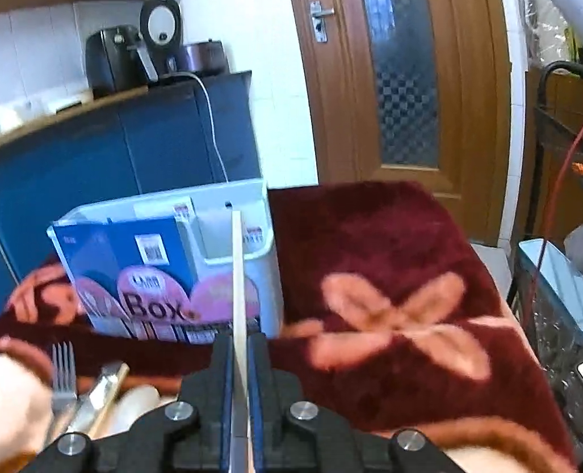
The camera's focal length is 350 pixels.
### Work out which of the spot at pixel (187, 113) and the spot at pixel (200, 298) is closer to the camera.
spot at pixel (200, 298)

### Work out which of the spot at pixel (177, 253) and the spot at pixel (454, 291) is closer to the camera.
spot at pixel (177, 253)

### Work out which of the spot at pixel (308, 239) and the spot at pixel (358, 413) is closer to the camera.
spot at pixel (358, 413)

